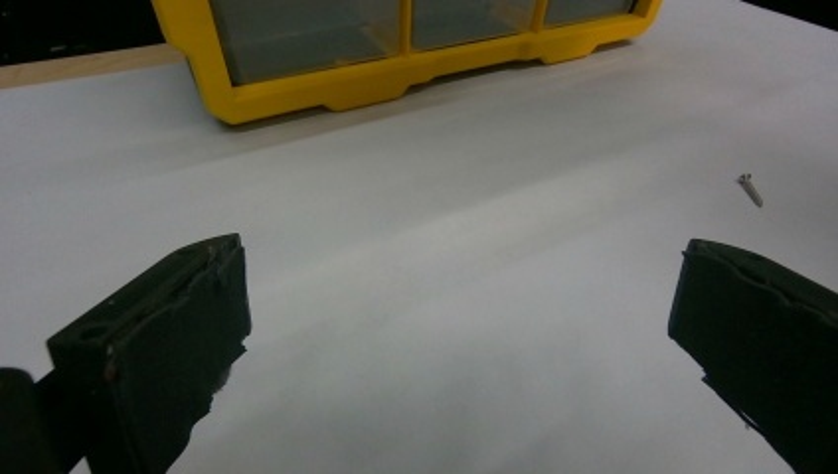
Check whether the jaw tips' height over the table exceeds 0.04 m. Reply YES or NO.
YES
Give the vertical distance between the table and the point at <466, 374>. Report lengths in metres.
around 0.000 m
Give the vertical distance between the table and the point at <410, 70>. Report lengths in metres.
around 0.019 m
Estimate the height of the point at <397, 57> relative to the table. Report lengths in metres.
around 0.026 m
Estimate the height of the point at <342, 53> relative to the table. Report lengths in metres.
around 0.034 m
